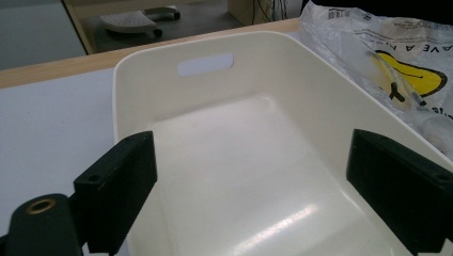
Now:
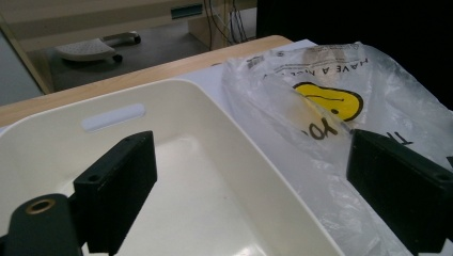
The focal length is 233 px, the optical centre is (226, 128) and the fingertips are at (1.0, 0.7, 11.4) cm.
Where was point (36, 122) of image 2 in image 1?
[144, 58]
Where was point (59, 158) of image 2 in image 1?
[153, 100]
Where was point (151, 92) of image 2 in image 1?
[243, 42]
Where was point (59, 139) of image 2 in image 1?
[157, 80]
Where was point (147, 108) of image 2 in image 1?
[236, 59]
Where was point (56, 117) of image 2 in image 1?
[159, 56]
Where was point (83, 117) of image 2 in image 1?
[181, 60]
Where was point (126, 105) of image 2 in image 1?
[218, 53]
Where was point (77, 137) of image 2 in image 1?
[171, 80]
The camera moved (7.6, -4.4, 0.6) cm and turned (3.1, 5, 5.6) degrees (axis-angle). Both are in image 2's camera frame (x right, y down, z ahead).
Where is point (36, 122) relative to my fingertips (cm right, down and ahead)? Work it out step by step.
Same point in image 1: (144, 58)
Lens distortion: small
With the camera's turn undone = (144, 58) rotated by (-3.1, -5, -5.6) degrees = (116, 79)
Disparity in x = 116 - 36 = 80 px
Pixels from centre = 116 - 226 = -110 px
Depth = (focal length * move right - pixels from centre * move ahead) / disparity = (233 * 7.6 - (-110) * 0.6) / 80 = (1770.8 - (-66)) / 80 = 1836.8 / 80 = 23.0 cm
Right of the camera ≈ -19.0 cm
Down from the camera ≈ -0.6 cm
Offset = (right, down, depth) - fingertips = (-19.0, -0.6, 23.0) - (1.0, 0.7, 11.4) = (-20.0, -1.3, 11.6) cm
If I closed now, would that point be between the fingertips? no
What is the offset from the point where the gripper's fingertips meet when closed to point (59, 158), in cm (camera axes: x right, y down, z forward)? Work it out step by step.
Same point in image 1: (153, 100)
Lens distortion: small
With the camera's turn undone = (153, 100) rotated by (-3.1, -5, -5.6) degrees = (129, 120)
Disparity in x = 129 - 59 = 70 px
Pixels from centre = 129 - 226 = -97 px
Depth = (focal length * move right - pixels from centre * move ahead) / disparity = (233 * 7.6 - (-97) * 0.6) / 70 = (1770.8 - (-58.2)) / 70 = 1829 / 70 = 26.1 cm
Right of the camera ≈ -19.0 cm
Down from the camera ≈ 3.4 cm
Offset = (right, down, depth) - fingertips = (-19.0, 3.4, 26.1) - (1.0, 0.7, 11.4) = (-20.0, 2.7, 14.7) cm
If I closed now, would that point be between the fingertips? no
